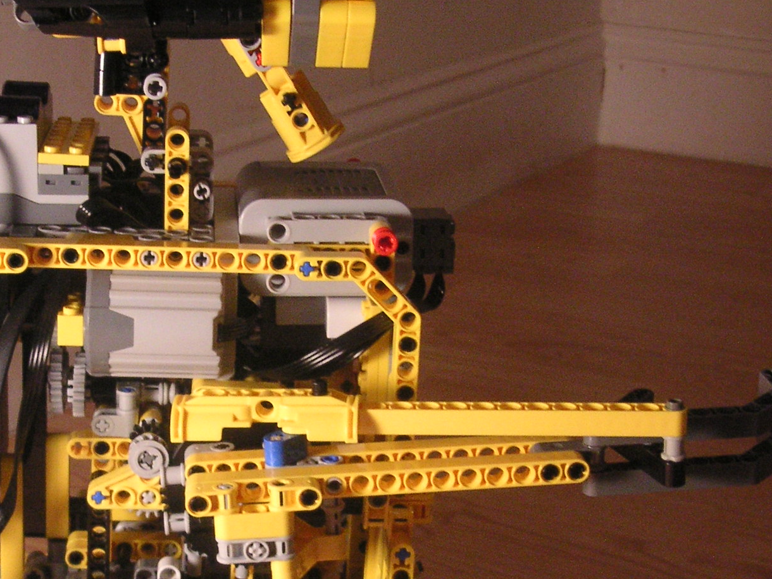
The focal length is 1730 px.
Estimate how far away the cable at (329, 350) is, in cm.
58.2
